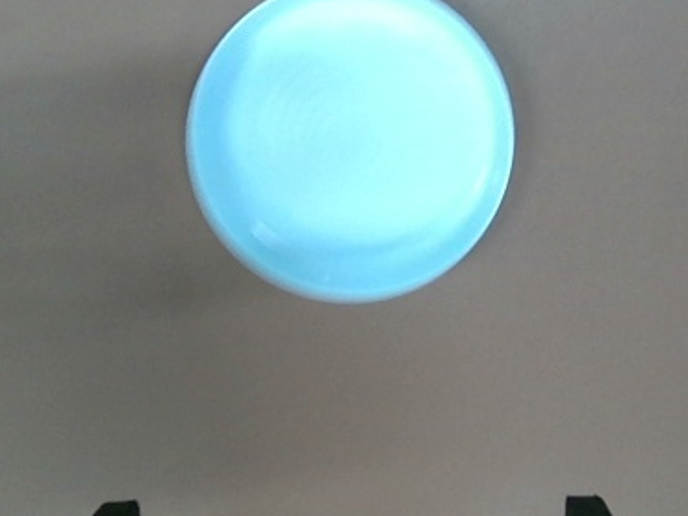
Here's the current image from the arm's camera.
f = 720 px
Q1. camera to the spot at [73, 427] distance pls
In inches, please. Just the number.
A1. 19.8

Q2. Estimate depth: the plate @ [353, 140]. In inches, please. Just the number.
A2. 16.8

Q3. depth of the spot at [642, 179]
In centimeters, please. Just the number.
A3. 42.8

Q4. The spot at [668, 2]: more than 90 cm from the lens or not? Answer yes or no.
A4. No.

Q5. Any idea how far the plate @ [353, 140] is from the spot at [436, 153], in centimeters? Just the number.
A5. 5.0

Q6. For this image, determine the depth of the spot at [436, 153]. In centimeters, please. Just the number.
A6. 42.3

